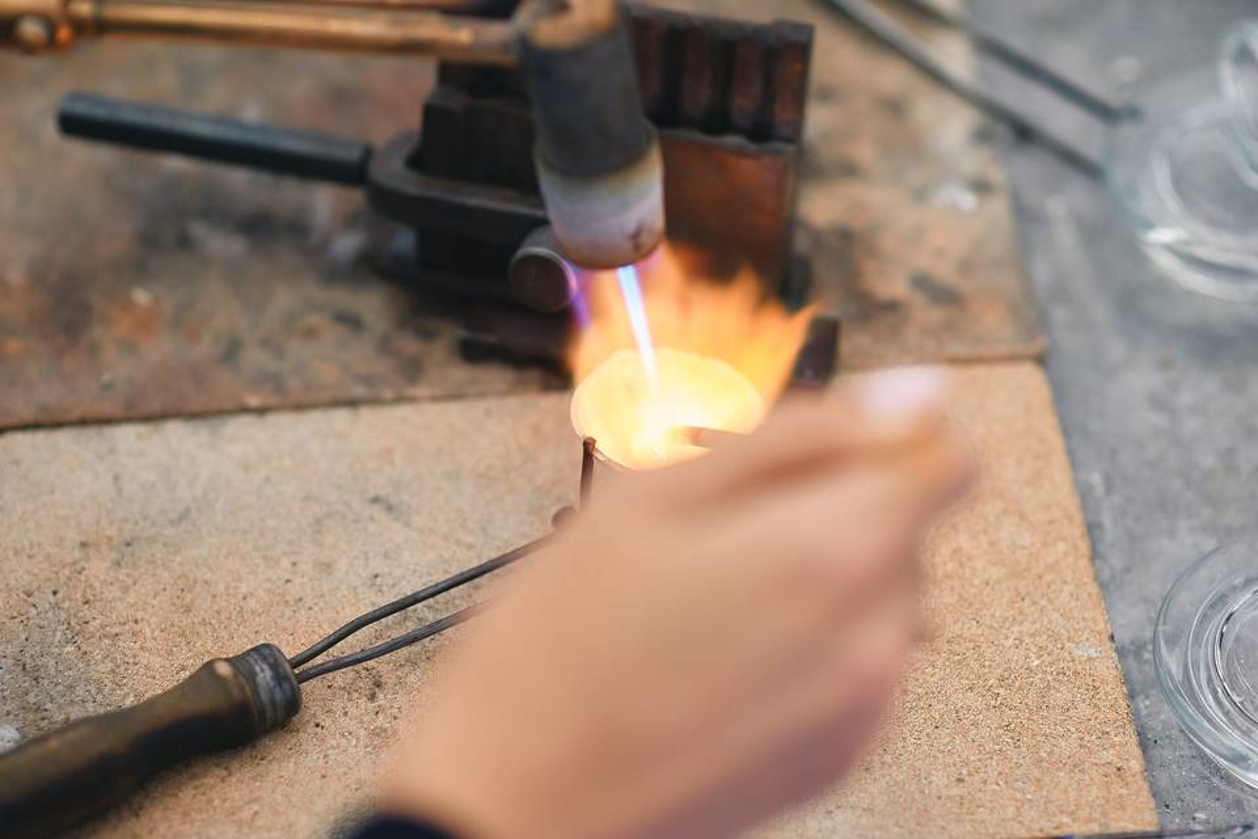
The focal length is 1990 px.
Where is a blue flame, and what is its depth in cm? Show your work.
Location: (638, 320)
Endpoints: (625, 266), (655, 390)
Span in the image = sqrt((655 - 625)^2 + (390 - 266)^2) = 128 px
Actual span: about 3.7 cm
Distance = focal length * actual span / span in the image = 1990 * 3.7 / 128 = 57.5 cm
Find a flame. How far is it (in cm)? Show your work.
Location: (676, 355)
Endpoints: (574, 395), (810, 311)
Span in the image = sqrt((810 - 574)^2 + (395 - 311)^2) = 251 px
Actual span: about 7.7 cm
Distance = focal length * actual span / span in the image = 1990 * 7.7 / 251 = 61.0 cm
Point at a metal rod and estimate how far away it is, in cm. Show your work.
Location: (214, 138)
Endpoints: (57, 112), (366, 164)
Span in the image = sqrt((366 - 57)^2 + (164 - 112)^2) = 313 px
Actual span: about 10.5 cm
Distance = focal length * actual span / span in the image = 1990 * 10.5 / 313 = 66.8 cm
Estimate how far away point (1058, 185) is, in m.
0.73
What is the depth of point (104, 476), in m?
0.61
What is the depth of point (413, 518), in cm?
60.4
